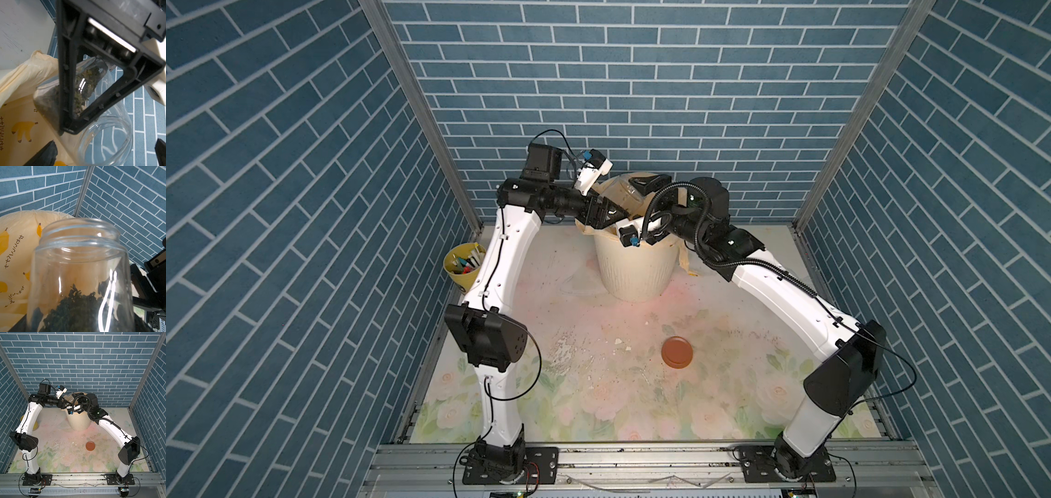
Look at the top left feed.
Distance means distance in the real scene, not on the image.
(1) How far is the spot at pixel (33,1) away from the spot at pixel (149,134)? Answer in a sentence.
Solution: Measured in 3D, the distance from the spot at pixel (33,1) to the spot at pixel (149,134) is 768 mm.
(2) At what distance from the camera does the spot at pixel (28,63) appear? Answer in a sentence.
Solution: The photo places the spot at pixel (28,63) at a depth of 135 mm.
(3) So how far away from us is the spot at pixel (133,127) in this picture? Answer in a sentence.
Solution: The camera is separated from the spot at pixel (133,127) by 390 mm.
